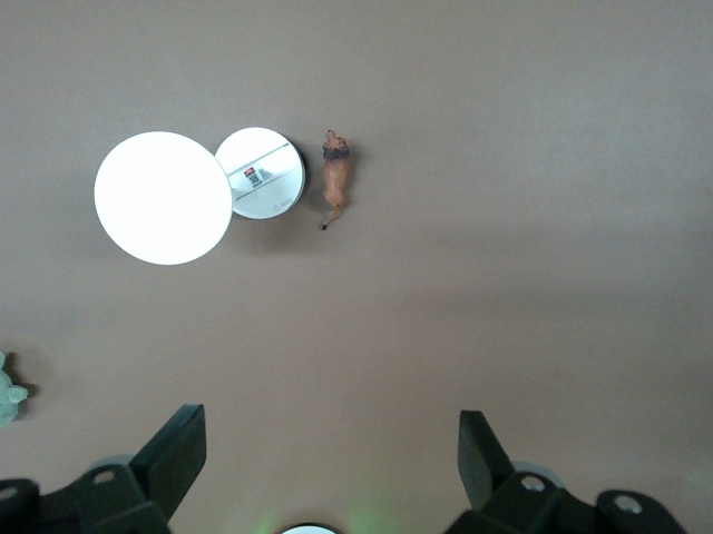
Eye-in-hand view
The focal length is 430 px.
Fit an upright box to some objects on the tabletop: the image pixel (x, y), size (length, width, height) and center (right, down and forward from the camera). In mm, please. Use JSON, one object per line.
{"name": "brown animal figurine", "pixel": [335, 149], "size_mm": [121, 32, 76], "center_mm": [-26, -110, 566]}

